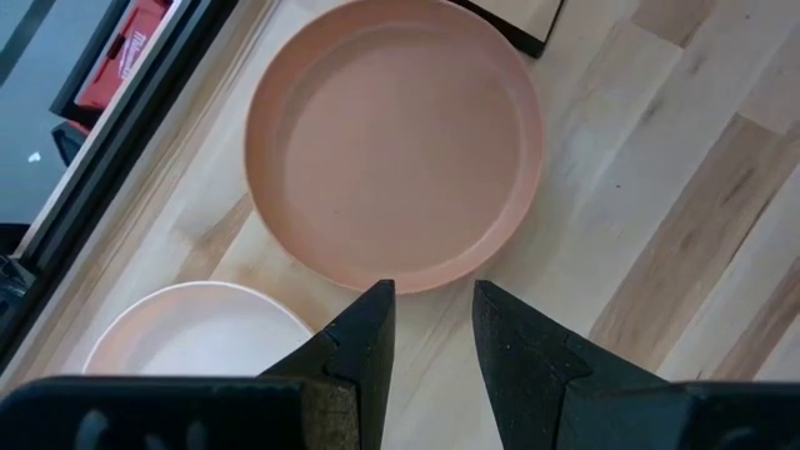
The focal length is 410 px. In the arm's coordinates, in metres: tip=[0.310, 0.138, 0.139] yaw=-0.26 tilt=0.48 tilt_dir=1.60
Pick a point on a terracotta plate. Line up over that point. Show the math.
Terracotta plate: pixel (393, 155)
Going straight down, the gripper lands at: (454, 285)
Error right in the picture: about -0.039 m
Error up in the picture: about 0.084 m
Picture right, in the arm's axes = (cos(yaw), sin(yaw)) = (cos(-0.26), sin(-0.26)) = (0.966, -0.257)
Picture up, in the arm's axes = (-sin(yaw), cos(yaw)) = (0.257, 0.966)
Move = error right * picture right + error up * picture up = -0.039 * (0.966, -0.257) + 0.084 * (0.257, 0.966) = (-0.016, 0.091) m
New position = tip + move = (0.310, 0.138) + (-0.016, 0.091) = (0.294, 0.229) m
Distance to move = sqrt((-0.016)^2 + 0.091^2) = 0.092 m
Lined up before moving (within 0.02 m)? 0.092 >= 0.02, so no
